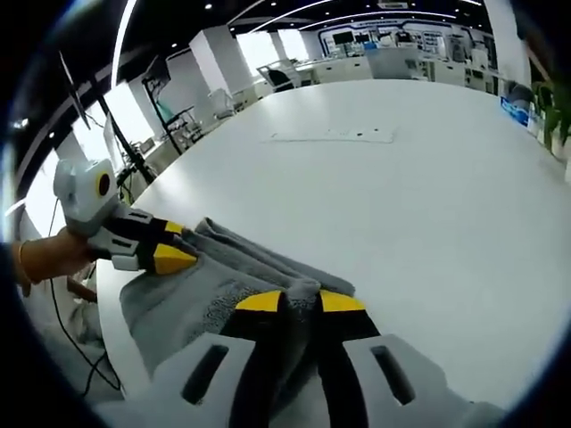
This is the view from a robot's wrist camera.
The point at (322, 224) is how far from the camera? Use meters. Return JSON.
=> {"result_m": 0.192}
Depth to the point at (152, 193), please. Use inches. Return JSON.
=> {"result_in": 18.8}
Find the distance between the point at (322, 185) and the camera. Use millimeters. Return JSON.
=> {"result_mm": 233}
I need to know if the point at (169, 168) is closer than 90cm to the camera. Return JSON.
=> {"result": true}
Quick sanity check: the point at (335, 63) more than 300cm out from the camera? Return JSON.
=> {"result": false}
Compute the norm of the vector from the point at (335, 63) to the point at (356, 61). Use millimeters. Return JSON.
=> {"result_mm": 304}
